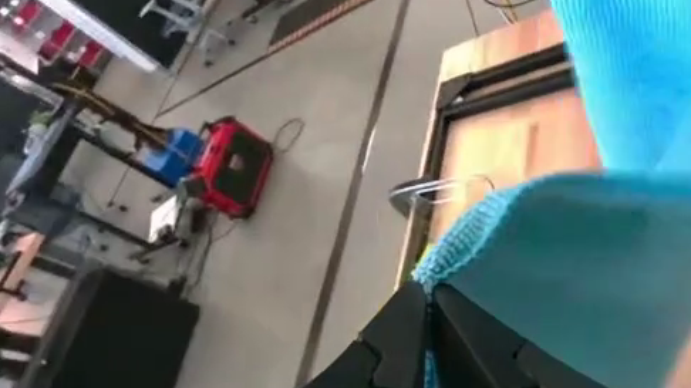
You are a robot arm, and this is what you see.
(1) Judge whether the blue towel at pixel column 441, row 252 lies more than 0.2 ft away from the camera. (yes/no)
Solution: yes
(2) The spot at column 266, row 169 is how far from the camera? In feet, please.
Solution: 9.5 ft
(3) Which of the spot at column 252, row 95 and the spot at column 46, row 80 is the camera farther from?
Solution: the spot at column 252, row 95
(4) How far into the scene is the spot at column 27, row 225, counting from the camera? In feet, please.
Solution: 9.7 ft
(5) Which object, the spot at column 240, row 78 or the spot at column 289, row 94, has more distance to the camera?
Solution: the spot at column 240, row 78
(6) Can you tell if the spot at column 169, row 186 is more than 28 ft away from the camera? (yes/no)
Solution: no
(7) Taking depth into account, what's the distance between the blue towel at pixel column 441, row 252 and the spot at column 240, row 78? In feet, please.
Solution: 13.7 ft
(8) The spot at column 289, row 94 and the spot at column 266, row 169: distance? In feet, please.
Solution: 2.2 ft
